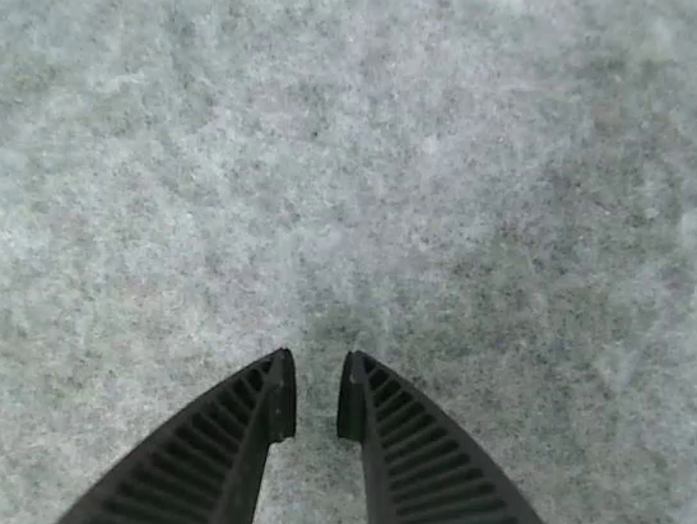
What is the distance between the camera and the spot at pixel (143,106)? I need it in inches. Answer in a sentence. The distance between the lens and the spot at pixel (143,106) is 5.7 inches.
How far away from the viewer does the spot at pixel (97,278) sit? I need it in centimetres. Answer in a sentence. Measured from the camera, the spot at pixel (97,278) is 14.0 centimetres away.
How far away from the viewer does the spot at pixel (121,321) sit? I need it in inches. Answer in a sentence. The spot at pixel (121,321) appears at a camera distance of 5.5 inches.
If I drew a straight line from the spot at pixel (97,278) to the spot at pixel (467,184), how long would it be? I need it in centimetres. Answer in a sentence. The direct distance between the spot at pixel (97,278) and the spot at pixel (467,184) works out to 9.4 centimetres.
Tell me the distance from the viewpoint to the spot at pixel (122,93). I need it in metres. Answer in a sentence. In this image, the depth of the spot at pixel (122,93) is roughly 0.145 metres.
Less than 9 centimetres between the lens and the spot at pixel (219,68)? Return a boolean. false
